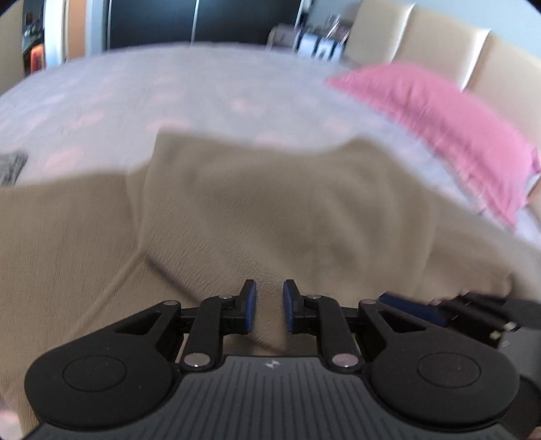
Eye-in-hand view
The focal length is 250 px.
> Is it the case that the point at <91, 97> lies farther from the camera than the point at <120, 351>?
a: Yes b: No
a: Yes
> At what distance from the camera does the point at <456, 317> appear?
a: 120 mm b: 221 mm
a: 120 mm
> Tell me if the point at <343, 224> is beyond 110 mm from the camera.
a: No b: Yes
b: Yes
> Need depth of the point at <120, 44> from the camera.
a: 1009 mm b: 719 mm c: 1416 mm d: 1989 mm
c: 1416 mm
> Seen from the camera, which is farther off, the point at <289, 255> or the point at <279, 60>?
a: the point at <279, 60> b: the point at <289, 255>
a: the point at <279, 60>
